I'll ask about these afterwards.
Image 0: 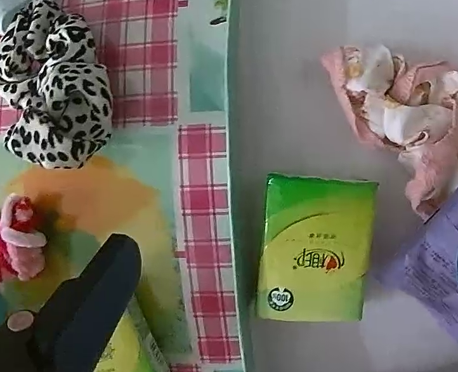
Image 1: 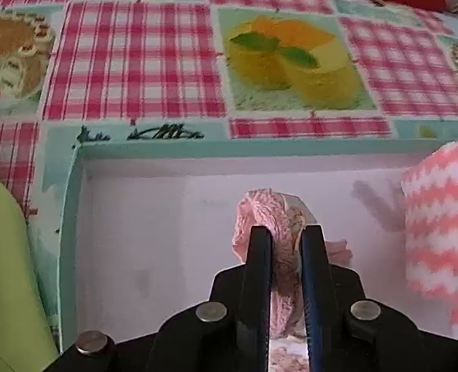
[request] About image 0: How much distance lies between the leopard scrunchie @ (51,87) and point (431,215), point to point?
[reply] Approximately 17.0 cm.
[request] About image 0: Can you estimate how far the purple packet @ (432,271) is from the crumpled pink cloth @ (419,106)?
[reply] Just about 7.7 cm.
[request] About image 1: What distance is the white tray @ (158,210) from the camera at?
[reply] About 20.5 cm.
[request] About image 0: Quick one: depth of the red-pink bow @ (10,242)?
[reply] The camera is 16.6 cm from the red-pink bow @ (10,242).
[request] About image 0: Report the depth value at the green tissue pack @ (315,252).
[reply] Close to 15.5 cm.
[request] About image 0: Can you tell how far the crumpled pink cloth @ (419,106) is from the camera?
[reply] Estimated at 15.1 cm.
